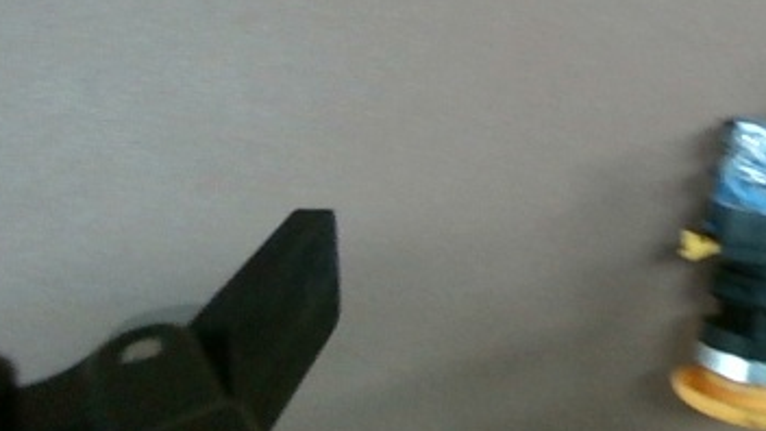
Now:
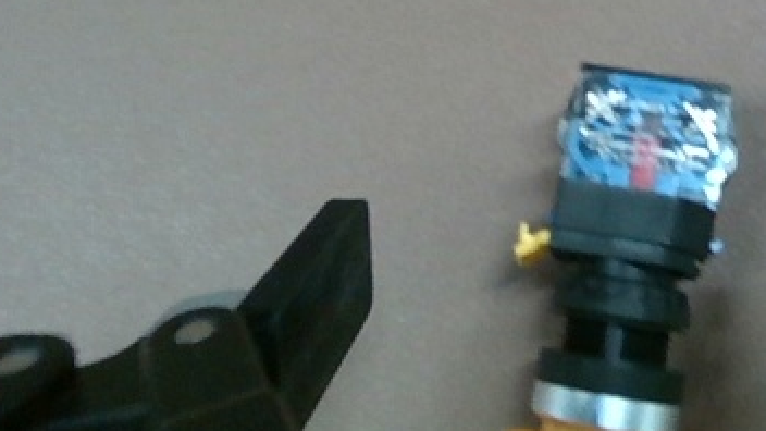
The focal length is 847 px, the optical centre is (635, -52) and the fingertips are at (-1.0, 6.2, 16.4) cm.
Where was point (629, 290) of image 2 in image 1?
out of view
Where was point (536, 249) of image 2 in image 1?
[703, 255]
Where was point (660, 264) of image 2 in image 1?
out of view
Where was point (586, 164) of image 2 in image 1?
[742, 195]
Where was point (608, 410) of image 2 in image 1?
[752, 370]
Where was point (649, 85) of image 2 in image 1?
out of view
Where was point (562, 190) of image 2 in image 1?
[723, 213]
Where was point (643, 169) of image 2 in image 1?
out of view
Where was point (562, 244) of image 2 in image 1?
[723, 254]
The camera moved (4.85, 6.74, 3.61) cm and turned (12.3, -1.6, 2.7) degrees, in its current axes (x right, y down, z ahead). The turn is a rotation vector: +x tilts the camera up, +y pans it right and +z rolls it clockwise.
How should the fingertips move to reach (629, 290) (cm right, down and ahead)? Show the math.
Same point in image 1: out of view, so can't triangulate
Depth by eye ≈ 16.1 cm
Right of the camera = (x − centre x) × depth ÷ focal length = (629 − 635) × 16.1 ÷ 847 = -0.1 cm
Down from the camera = (y − centre y) × depth ÷ focal length = (290 − (-52)) × 16.1 ÷ 847 = 6.5 cm
Offset = (right, down, depth) − fingertips = (-0.1, 6.5, 16.1) − (-1.0, 6.2, 16.4) = (0.9, 0.3, -0.3) cm
Would the fingertips close on that exact spot? yes
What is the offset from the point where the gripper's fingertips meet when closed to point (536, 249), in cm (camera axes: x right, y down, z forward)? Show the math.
Same point in image 1: (703, 255)
Lens distortion: small
With the camera's turn undone = (703, 255) rotated by (-12.3, 1.6, -2.7) degrees = (757, 478)
Parallax in y = 478 − 249 = 229 px
Pixels from centre = 478 − (-52) = 530 px
Depth = (focal length × move down − pixels from centre × move ahead) ÷ parallax = (847 × 6.74 − 530 × 3.61) ÷ 229 = (5708.78 − 1913.3) ÷ 229 = 3795.48 ÷ 229 = 16.6 cm
Right of the camera = (x − centre x) × depth ÷ focal length = (536 − 635) × 16.6 ÷ 847 = -1.9 cm
Down from the camera = (y − centre y) × depth ÷ focal length = (249 − (-52)) × 16.6 ÷ 847 = 5.9 cm
Offset = (right, down, depth) − fingertips = (-1.9, 5.9, 16.6) − (-1.0, 6.2, 16.4) = (-0.9, -0.3, 0.2) cm
Would the fingertips close on that exact spot? yes
